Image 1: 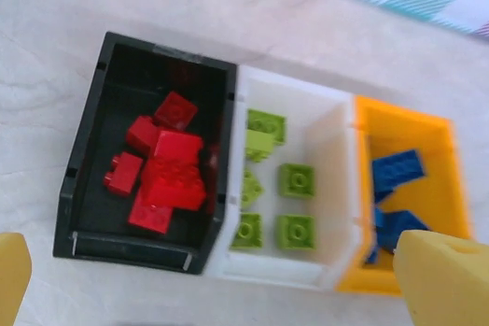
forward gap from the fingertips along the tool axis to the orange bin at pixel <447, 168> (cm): 23.7
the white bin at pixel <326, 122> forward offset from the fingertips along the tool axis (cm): 26.7
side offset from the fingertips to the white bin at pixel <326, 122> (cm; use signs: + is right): 12.1
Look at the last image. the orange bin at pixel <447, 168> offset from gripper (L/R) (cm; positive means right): 24.2
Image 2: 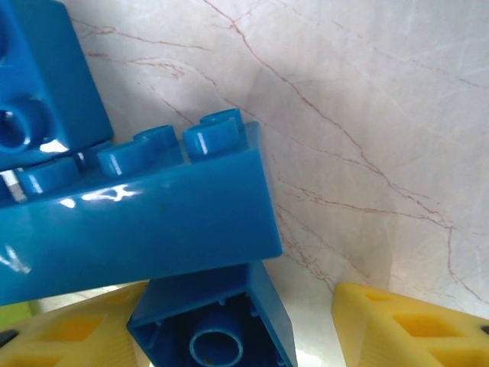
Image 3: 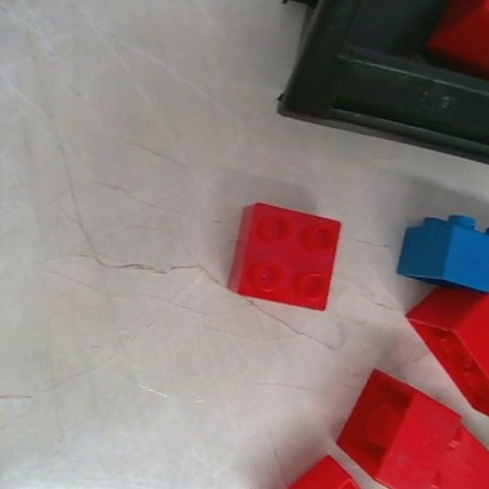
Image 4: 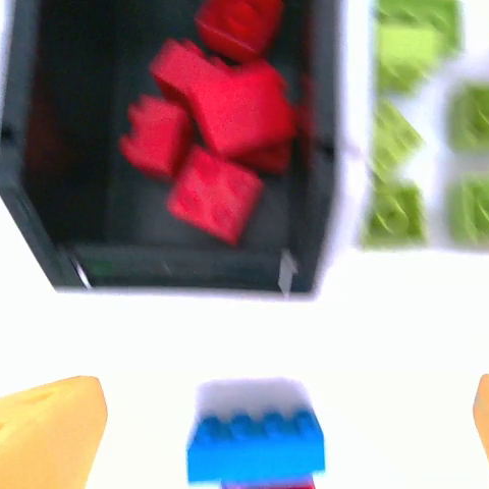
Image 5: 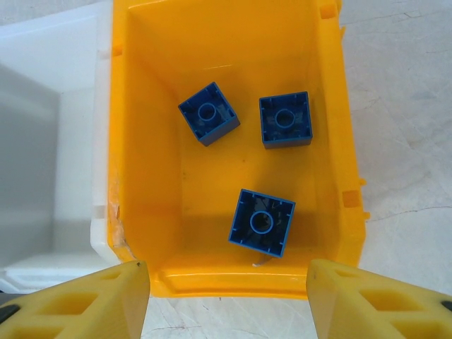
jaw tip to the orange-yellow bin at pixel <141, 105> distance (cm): 11.6
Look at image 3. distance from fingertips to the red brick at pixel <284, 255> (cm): 8.3
